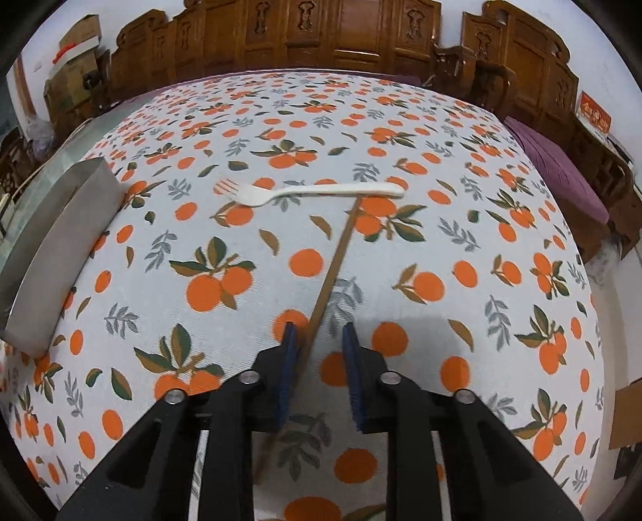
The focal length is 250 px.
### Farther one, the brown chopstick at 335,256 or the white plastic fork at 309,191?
the white plastic fork

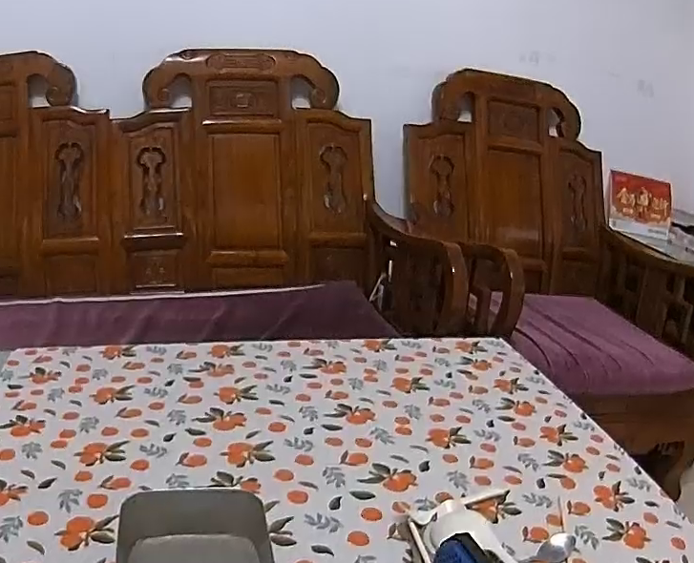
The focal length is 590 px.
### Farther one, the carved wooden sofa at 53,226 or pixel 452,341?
the carved wooden sofa at 53,226

